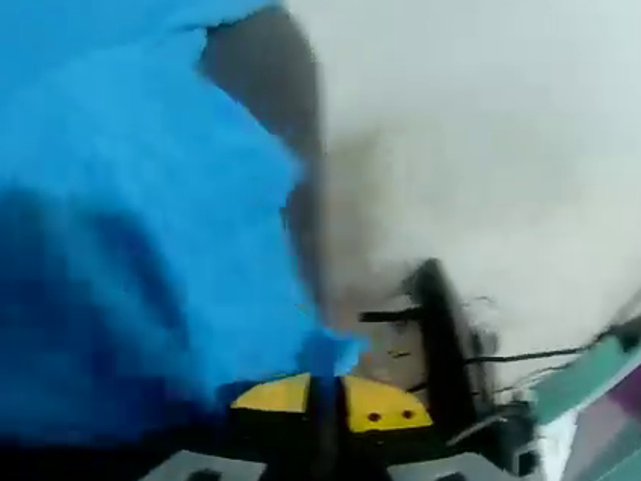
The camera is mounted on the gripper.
In this picture, how far from the camera is the dark stand at pixel (440, 338)? The dark stand at pixel (440, 338) lies at roughly 33.2 inches from the camera.
Checking: how far is point (543, 280) from my camera right now? Along the camera's viewing axis, point (543, 280) is 39.1 inches out.
Can you tell how far point (297, 133) is from the camera? The camera is separated from point (297, 133) by 10.7 inches.
